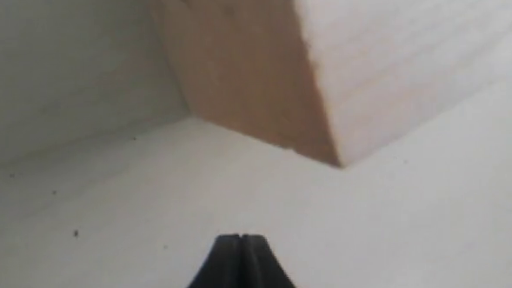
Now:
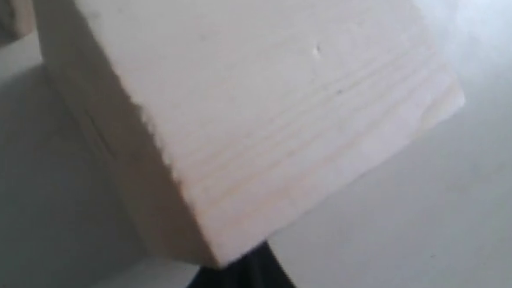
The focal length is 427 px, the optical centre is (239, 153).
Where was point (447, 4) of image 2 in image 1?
out of view
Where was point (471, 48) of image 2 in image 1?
out of view
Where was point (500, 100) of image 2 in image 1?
out of view
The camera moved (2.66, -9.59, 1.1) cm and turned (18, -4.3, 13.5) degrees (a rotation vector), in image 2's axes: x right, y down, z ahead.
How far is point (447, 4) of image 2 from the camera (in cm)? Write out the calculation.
In image 1: out of view, so can't triangulate
Estimated depth ≈ 22.9 cm
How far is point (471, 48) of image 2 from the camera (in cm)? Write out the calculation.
In image 1: out of view, so can't triangulate
Estimated depth ≈ 22.9 cm
